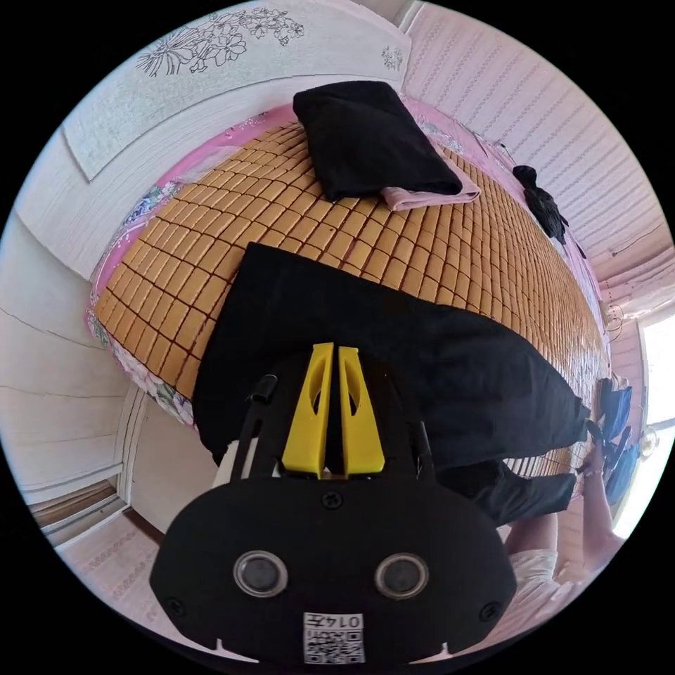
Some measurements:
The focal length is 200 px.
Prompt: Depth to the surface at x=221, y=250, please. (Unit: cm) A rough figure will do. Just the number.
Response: 17

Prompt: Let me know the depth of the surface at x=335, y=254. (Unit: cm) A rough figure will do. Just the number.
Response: 20

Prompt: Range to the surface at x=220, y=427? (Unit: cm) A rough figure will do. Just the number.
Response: 15

